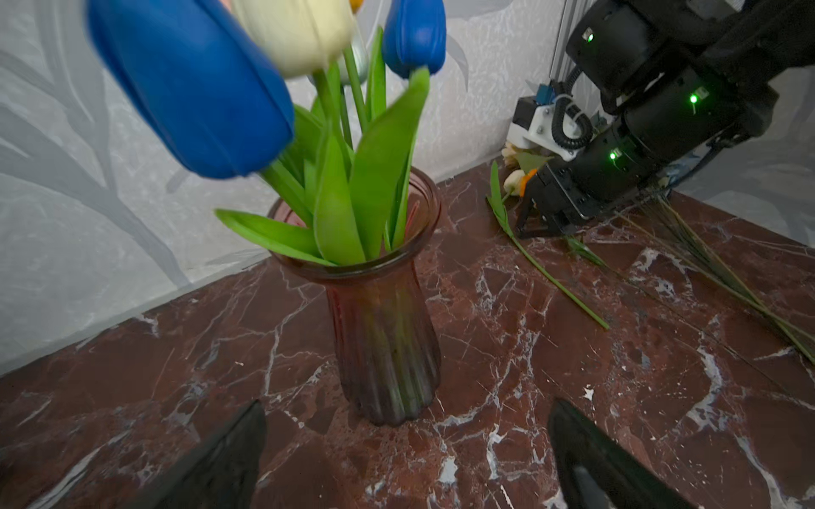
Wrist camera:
**If a robot misplaced the blue tulip near (196, 76) onto the vase's location, which direction in the image fixes it, right or left?**
Left.

**In the camera's view, would moving the gripper a little to the left bring it sideways nearer to the blue tulip near (196, 76)?**
Yes.

**If the gripper always grabs whichever remaining object is closest to the camera, would it grab the cream tulip near (301, 32) earlier than the vase?**
Yes.

**Treating the image as a 2D array with row 0 at the bottom, is the vase in a lower-numbered row than the blue tulip near (196, 76)?**
Yes.

